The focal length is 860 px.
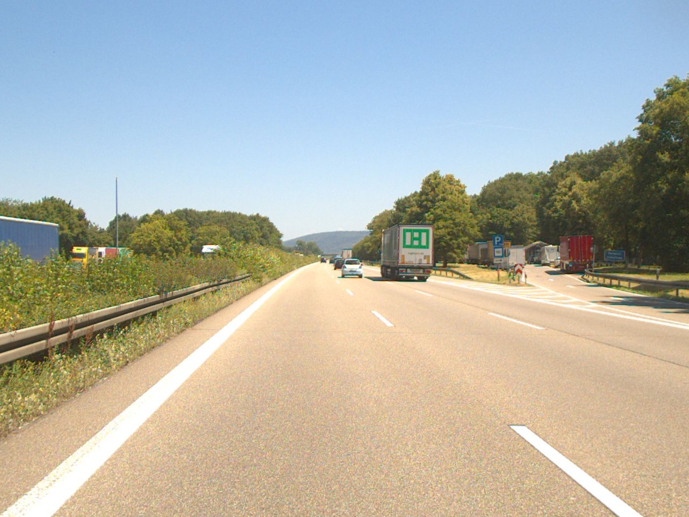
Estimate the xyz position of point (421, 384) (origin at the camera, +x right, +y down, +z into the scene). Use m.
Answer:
(0.95, 1.48, 10.66)

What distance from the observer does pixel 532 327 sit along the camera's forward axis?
791 inches

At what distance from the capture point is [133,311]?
15.4m

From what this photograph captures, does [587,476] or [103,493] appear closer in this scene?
[103,493]

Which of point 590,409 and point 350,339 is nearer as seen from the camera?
point 590,409

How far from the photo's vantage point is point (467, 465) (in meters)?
6.51

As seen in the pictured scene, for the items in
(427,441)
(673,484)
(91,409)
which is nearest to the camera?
(673,484)

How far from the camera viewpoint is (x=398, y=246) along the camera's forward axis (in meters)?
61.2

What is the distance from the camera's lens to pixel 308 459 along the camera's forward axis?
6.61 metres

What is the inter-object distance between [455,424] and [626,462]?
1822mm

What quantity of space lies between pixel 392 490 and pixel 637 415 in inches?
162

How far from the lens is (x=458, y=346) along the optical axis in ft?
50.9

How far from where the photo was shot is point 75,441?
23.1 ft

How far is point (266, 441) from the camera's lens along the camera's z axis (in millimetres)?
7215

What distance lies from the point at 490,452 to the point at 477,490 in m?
1.16

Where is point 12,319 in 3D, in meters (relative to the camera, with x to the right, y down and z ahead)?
(-3.41, 0.60, 8.83)

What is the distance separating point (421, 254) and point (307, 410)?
52915mm

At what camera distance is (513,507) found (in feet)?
17.8

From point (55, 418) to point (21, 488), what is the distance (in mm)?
2476

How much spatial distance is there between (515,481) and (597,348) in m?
9.94

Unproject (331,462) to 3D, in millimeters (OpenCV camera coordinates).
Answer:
(-98, 1464, 6502)

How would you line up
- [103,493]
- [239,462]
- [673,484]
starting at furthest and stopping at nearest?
[239,462] → [673,484] → [103,493]

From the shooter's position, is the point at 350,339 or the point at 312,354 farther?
the point at 350,339
